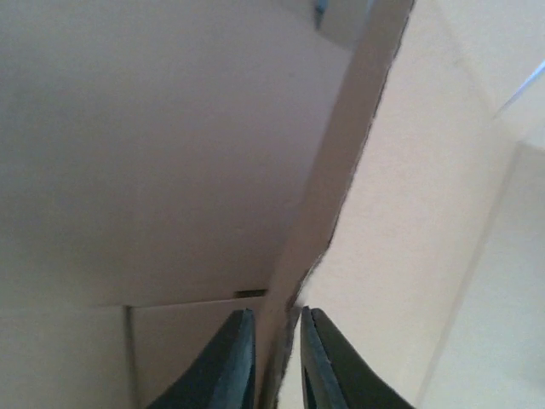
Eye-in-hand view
Q1. closer one? the point at (29,297) / the point at (118,207)
[1] the point at (29,297) [2] the point at (118,207)
A1. [1] the point at (29,297)

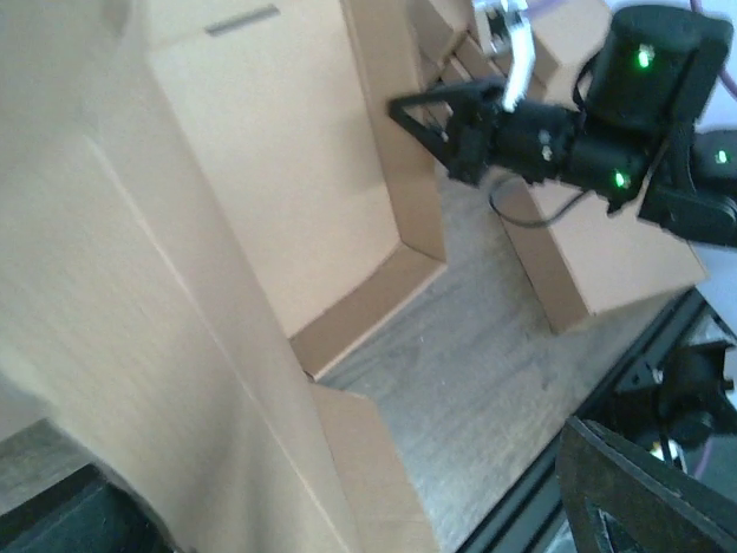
Q2. closer one? the point at (276,291) / the point at (630,270)
[1] the point at (276,291) [2] the point at (630,270)
A2. [1] the point at (276,291)

